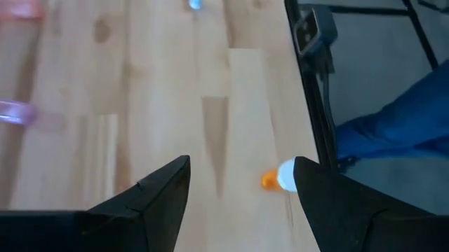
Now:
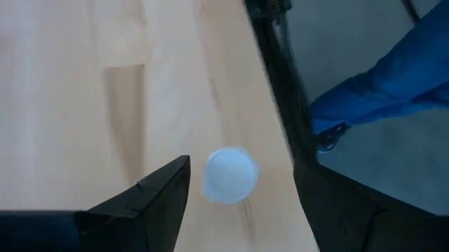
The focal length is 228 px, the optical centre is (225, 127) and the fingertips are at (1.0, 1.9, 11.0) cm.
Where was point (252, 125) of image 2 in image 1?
[296, 146]
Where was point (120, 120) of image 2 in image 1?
[211, 135]
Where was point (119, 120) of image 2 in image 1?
[211, 136]
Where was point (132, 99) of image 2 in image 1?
[219, 121]
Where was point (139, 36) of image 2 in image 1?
[225, 76]
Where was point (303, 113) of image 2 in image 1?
[332, 141]
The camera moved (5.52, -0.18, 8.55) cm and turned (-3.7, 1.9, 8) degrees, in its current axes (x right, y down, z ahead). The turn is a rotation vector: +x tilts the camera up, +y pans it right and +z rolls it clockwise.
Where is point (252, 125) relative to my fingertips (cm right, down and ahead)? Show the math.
Match in image 1: (296, 146)
Lens distortion: small
With the camera's turn undone = (296, 146) rotated by (3.7, -1.9, -8) degrees = (289, 122)
Disparity in x = 289 - 252 = 37 px
Pixels from centre = 289 - 225 = 64 px
Depth = (focal length * move right - pixels from centre * move ahead) / disparity = (228 * 5.52 - 64 * 8.55) / 37 = (1258.56 - 547.2) / 37 = 711.36 / 37 = 19.2 cm
Right of the camera = (x - centre x) * depth / focal length = (252 - 225) * 19.2 / 228 = 2.3 cm
Down from the camera = (y - centre y) * depth / focal length = (125 - 127) * 19.2 / 228 = -0.2 cm
From the fingertips = (right, down, depth) - fingertips = (2.3, -0.2, 19.2) - (1.0, 1.9, 11.0) = (1.3, -2.1, 8.2) cm
Would closing now pinch that exact spot? no
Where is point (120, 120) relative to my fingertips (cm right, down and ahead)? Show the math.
Match in image 1: (211, 135)
Lens distortion: small
With the camera's turn undone = (211, 135) rotated by (3.7, -1.9, -8) degrees = (204, 123)
Disparity in x = 204 - 120 = 84 px
Pixels from centre = 204 - 225 = -21 px
Depth = (focal length * move right - pixels from centre * move ahead) / disparity = (228 * 5.52 - (-21) * 8.55) / 84 = (1258.56 - (-179.55)) / 84 = 1438.11 / 84 = 17.1 cm
Right of the camera = (x - centre x) * depth / focal length = (120 - 225) * 17.1 / 228 = -7.9 cm
Down from the camera = (y - centre y) * depth / focal length = (120 - 127) * 17.1 / 228 = -0.5 cm
From the fingertips = (right, down, depth) - fingertips = (-7.9, -0.5, 17.1) - (1.0, 1.9, 11.0) = (-8.9, -2.4, 6.1) cm
Would closing now pinch that exact spot? no
